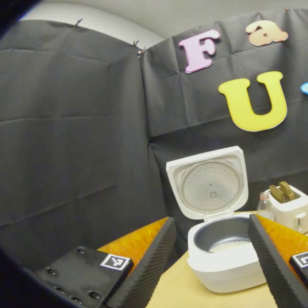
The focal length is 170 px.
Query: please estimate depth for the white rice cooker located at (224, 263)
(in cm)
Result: about 27.1 centimetres
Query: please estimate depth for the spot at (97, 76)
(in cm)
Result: about 90.1 centimetres
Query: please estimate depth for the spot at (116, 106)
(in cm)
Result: about 99.0 centimetres
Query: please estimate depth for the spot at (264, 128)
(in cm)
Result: about 66.1 centimetres
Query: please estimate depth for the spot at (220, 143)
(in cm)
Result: about 82.3 centimetres
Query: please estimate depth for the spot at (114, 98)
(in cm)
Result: about 98.6 centimetres
